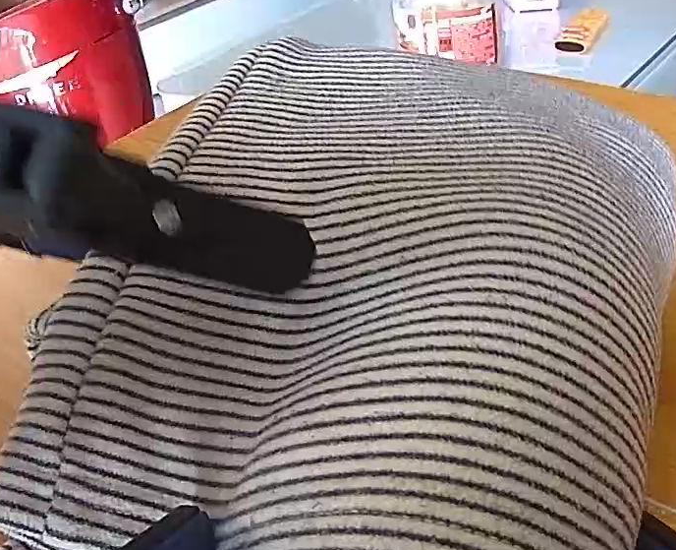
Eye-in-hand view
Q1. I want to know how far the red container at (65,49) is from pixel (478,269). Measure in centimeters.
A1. 95.3 cm.

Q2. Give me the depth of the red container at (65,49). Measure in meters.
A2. 0.939 m.

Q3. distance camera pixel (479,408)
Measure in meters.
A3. 0.113 m.

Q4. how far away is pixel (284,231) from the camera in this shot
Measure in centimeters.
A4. 14.9 cm.

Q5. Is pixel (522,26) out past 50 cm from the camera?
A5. Yes.

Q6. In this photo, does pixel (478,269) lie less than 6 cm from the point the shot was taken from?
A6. No.

